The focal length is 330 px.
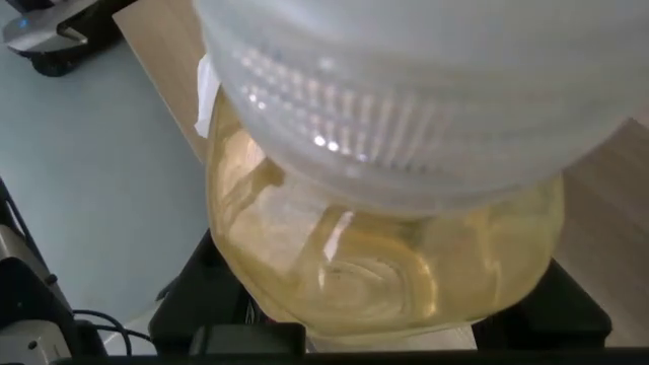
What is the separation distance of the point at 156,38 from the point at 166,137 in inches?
35.91

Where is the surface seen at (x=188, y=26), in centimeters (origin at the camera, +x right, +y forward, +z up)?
(-24.4, 60.1, 27.8)

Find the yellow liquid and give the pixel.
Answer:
[385, 265]

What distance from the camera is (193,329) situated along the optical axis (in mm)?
70

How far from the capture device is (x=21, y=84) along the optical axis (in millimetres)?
1678

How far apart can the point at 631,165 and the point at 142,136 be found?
1.590 meters

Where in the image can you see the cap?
[426, 82]

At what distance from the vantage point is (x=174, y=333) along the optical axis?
6.9 cm

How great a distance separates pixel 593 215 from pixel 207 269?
45.2 centimetres

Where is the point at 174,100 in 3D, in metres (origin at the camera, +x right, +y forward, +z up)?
(-0.233, 0.524, 0.125)

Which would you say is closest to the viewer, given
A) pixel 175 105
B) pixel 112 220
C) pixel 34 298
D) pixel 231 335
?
pixel 231 335

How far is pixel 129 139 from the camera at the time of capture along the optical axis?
1.461 metres

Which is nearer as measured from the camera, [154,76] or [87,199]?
[154,76]

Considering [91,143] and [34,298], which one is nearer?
[34,298]

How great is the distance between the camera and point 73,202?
134.1 centimetres

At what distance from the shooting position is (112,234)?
4.073 feet

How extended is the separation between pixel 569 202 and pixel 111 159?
62.58 inches

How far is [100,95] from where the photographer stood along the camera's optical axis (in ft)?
5.234

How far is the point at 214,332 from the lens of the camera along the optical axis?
6.7cm
